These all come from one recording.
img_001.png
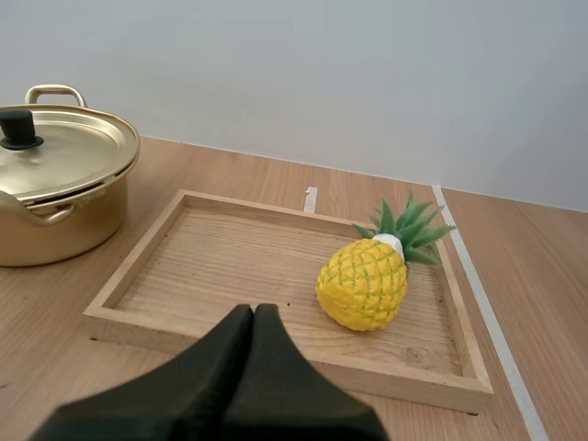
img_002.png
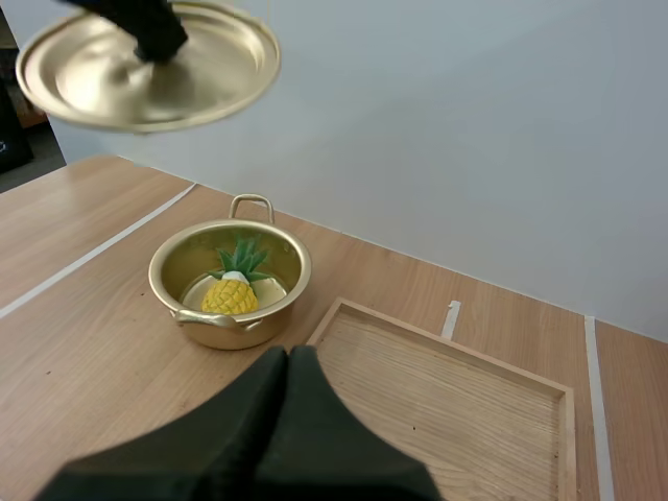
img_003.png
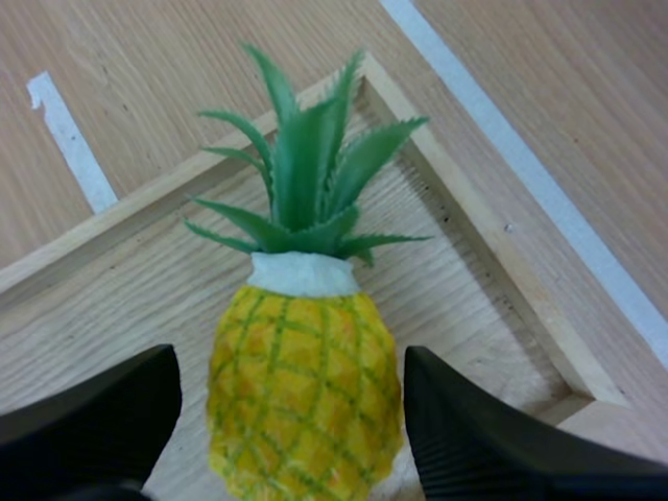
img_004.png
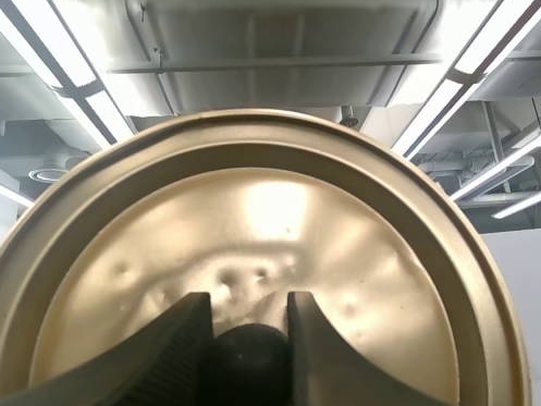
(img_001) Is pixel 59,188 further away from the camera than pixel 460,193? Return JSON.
{"estimate": false}
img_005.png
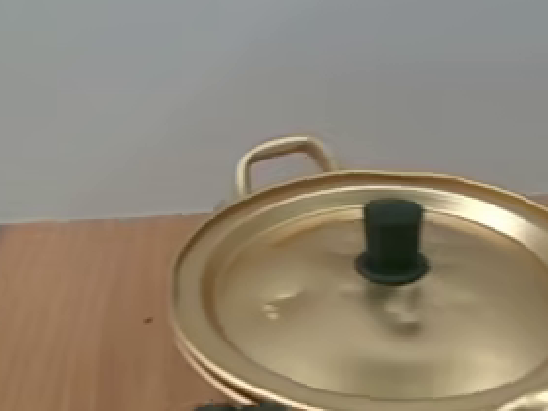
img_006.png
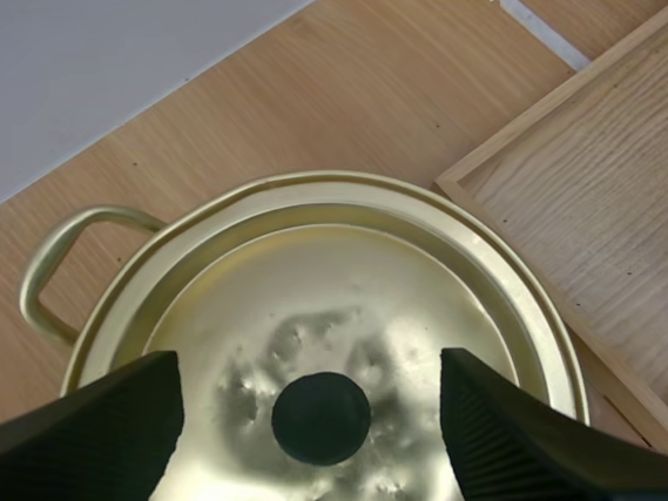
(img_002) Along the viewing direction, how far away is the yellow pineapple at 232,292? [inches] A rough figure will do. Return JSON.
{"estimate_in": 16}
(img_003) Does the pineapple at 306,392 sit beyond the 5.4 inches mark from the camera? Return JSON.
{"estimate": false}
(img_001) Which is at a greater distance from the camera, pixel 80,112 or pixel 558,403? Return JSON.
{"estimate": "pixel 80,112"}
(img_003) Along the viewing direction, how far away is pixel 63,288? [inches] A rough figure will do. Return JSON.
{"estimate_in": 7}
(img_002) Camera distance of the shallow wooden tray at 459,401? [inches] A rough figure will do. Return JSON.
{"estimate_in": 16}
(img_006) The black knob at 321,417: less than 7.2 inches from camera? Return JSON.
{"estimate": true}
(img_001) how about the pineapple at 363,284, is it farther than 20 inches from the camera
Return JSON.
{"estimate": false}
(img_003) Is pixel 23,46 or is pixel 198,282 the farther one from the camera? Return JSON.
{"estimate": "pixel 23,46"}
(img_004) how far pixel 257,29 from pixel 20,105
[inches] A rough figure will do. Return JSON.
{"estimate_in": 50}
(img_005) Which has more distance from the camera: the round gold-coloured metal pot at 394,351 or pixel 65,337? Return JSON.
{"estimate": "pixel 65,337"}
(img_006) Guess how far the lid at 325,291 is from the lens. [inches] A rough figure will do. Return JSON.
{"estimate_in": 6}
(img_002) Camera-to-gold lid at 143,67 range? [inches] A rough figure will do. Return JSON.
{"estimate_in": 11}
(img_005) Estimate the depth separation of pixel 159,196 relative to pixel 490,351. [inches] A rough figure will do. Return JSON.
{"estimate_in": 10}
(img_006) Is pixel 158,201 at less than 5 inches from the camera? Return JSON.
{"estimate": false}
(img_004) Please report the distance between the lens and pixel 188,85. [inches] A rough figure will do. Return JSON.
{"estimate_in": 71}
